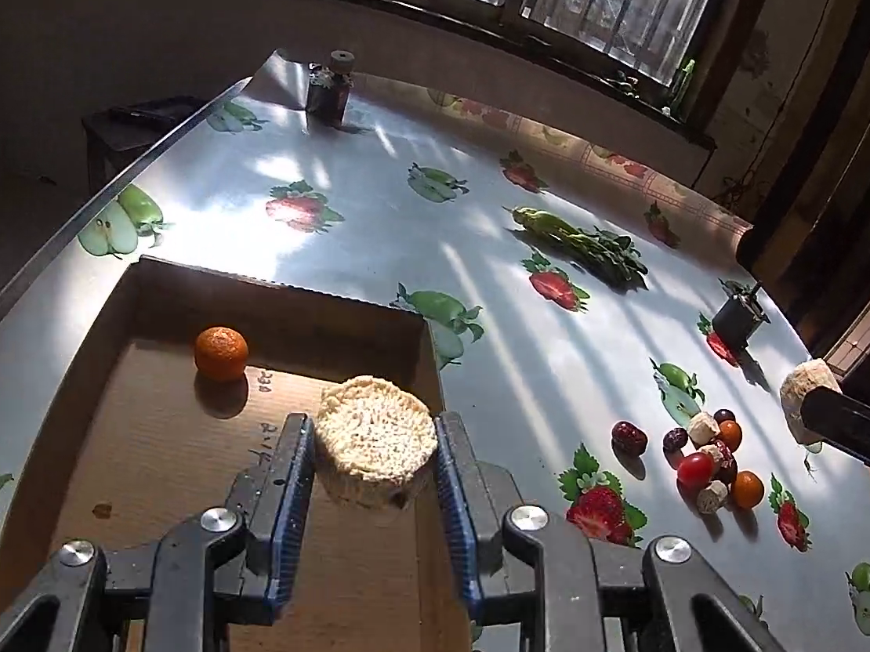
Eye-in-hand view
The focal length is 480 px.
1. With +z pointing forward from the camera, does the beige chunk at (373, 431) have the greater z coordinate compared with the orange at (220, 350)?
(a) yes (b) no
b
2. For the beige chunk at (373, 431) and the orange at (220, 350) to be equally far from the camera by moving only the orange at (220, 350), should the orange at (220, 350) go toward the camera or away from the camera?
(a) toward the camera (b) away from the camera
a
3. If the beige chunk at (373, 431) tows the orange at (220, 350) behind it, which way is the pair heading in the image, right or left?
(a) right (b) left
a
4. Told to pick the object farther right in the photo, which should the robot choose: the beige chunk at (373, 431) or the orange at (220, 350)?
(a) the orange (b) the beige chunk
b
